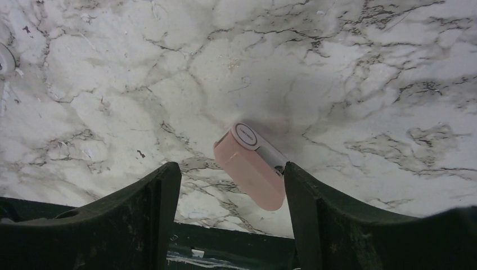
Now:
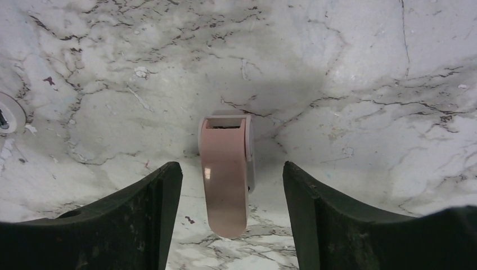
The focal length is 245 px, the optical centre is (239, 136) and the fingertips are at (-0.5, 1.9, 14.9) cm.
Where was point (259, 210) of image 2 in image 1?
[191, 142]
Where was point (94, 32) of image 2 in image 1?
out of view
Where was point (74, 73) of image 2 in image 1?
[41, 22]
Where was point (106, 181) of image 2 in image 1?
[75, 118]
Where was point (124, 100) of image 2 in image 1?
[78, 43]
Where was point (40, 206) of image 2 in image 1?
[34, 143]
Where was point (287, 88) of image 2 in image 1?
[187, 23]
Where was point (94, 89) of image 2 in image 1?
[56, 35]
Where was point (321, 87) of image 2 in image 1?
[212, 20]
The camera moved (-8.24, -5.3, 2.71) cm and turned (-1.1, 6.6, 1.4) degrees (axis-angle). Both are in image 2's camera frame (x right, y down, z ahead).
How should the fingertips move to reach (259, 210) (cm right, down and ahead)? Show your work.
In image 1: (191, 142)
Lens distortion: small
Without the rotation = (191, 142) rotated by (1.1, -6.6, -1.4) degrees = (161, 139)
Disparity in x = 161 - 259 = -98 px
Pixels from centre = 161 - 239 = -78 px
Depth = (focal length × move right - pixels from centre × move ahead) / disparity = (245 × (-8.24) - (-78) × 2.71) / (-98) = (-2018.8 - (-211.38)) / (-98) = -1807.42 / (-98) = 18.4 cm
Right of the camera = (x - centre x) × depth / focal length = (259 - 239) × 18.4 / 245 = 1.5 cm
Down from the camera = (y - centre y) × depth / focal length = (210 - 136) × 18.4 / 245 = 5.6 cm
Offset = (right, down, depth) - fingertips = (1.5, 5.6, 18.4) - (-0.5, 1.9, 14.9) = (2.0, 3.7, 3.5) cm
Between the fingers? no
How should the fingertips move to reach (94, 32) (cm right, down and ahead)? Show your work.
In image 1: out of view, so can't triangulate
Depth ≈ 13.0 cm
Right of the camera = (x - centre x) × depth / focal length = (94 - 239) × 13.0 / 245 = -7.7 cm
Down from the camera = (y - centre y) × depth / focal length = (32 - 136) × 13.0 / 245 = -5.5 cm
Offset = (right, down, depth) - fingertips = (-7.7, -5.5, 13.0) - (-0.5, 1.9, 14.9) = (-7.2, -7.4, -1.9) cm
Between the fingers? no
